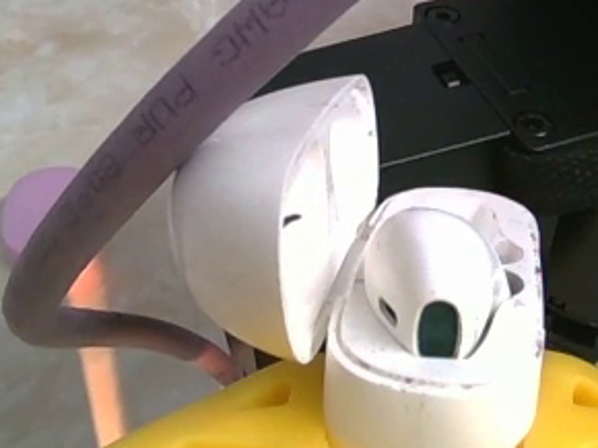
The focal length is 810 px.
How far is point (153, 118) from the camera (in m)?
0.080
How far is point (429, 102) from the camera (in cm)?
14.8
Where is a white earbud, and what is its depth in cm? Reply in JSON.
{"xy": [429, 269], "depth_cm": 7.2}
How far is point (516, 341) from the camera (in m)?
0.073
